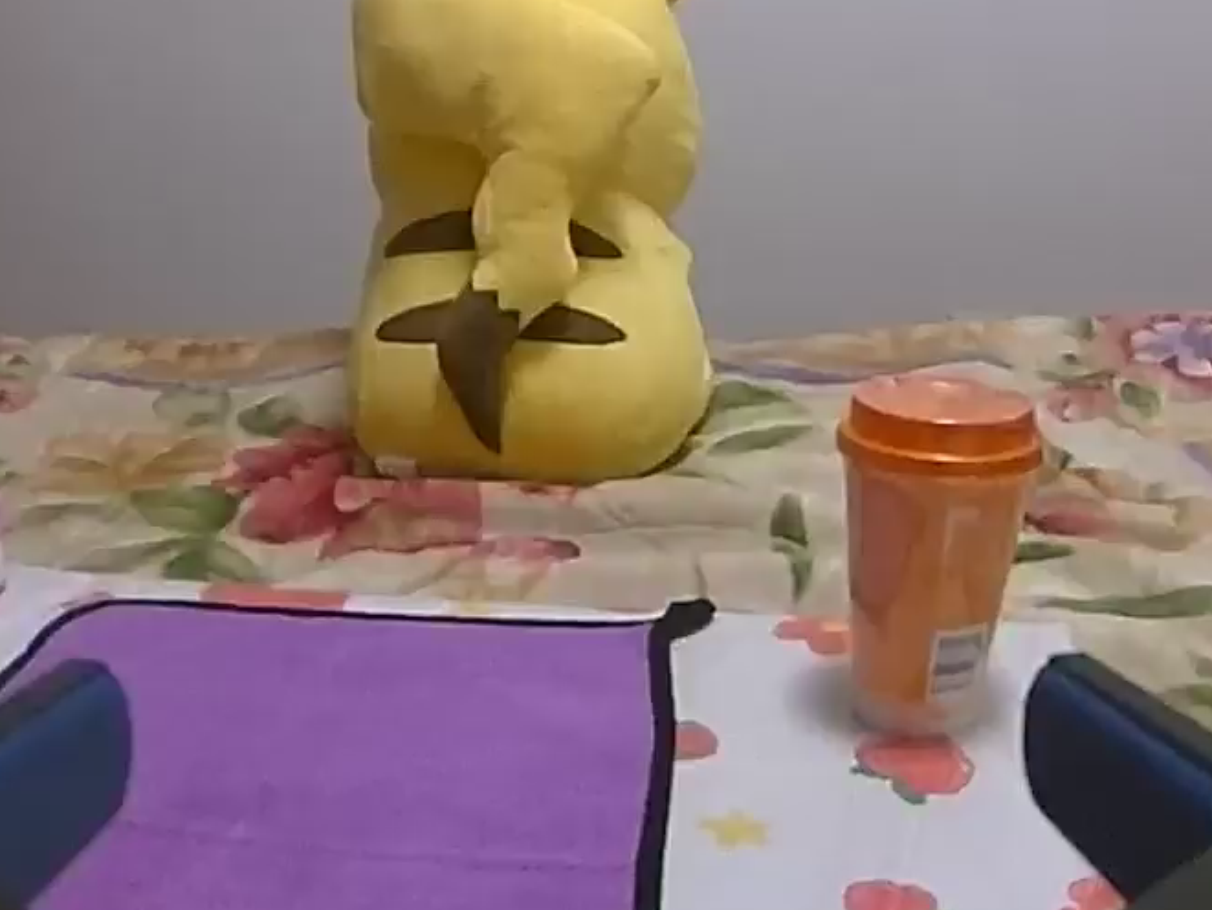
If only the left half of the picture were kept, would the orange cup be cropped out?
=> Yes.
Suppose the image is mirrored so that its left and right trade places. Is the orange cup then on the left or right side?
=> Left.
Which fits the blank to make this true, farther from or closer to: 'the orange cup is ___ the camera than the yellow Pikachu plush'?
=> Closer to.
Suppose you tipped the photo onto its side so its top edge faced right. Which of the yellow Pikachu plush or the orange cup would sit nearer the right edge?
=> The yellow Pikachu plush.
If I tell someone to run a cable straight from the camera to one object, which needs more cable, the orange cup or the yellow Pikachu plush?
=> The yellow Pikachu plush.
